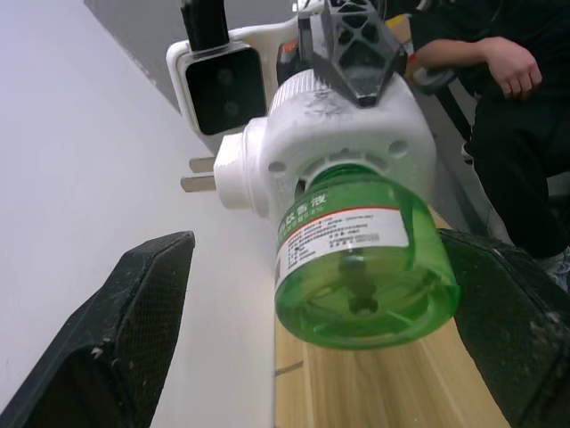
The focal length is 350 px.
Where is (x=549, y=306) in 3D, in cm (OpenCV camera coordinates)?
(4.6, 1.6, 6.1)

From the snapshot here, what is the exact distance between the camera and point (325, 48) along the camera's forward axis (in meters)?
0.110

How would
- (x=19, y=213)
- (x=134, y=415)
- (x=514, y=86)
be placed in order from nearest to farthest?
(x=134, y=415) < (x=19, y=213) < (x=514, y=86)

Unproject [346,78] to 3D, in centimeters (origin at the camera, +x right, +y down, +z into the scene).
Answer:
(1.8, -3.7, 10.0)

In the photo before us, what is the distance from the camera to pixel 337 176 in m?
0.098

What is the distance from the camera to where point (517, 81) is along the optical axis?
860 millimetres

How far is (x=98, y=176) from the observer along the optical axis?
0.391 m

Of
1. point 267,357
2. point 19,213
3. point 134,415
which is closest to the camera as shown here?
point 134,415

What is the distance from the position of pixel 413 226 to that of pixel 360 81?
0.150 feet

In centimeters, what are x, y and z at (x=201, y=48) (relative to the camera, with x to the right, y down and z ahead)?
(-3.9, -7.8, 16.9)

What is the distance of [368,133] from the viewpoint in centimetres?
9.5

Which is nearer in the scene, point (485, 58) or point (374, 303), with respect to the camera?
point (374, 303)

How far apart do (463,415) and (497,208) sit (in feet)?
2.565

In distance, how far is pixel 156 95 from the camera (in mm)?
669

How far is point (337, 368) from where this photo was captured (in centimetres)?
40.8

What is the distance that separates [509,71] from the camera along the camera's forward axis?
33.71 inches

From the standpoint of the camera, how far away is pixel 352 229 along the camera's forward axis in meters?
0.073

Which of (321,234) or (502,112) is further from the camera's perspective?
(502,112)

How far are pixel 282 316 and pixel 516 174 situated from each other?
996 mm

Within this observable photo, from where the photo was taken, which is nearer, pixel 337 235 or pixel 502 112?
pixel 337 235

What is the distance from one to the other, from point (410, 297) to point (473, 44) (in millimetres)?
1015
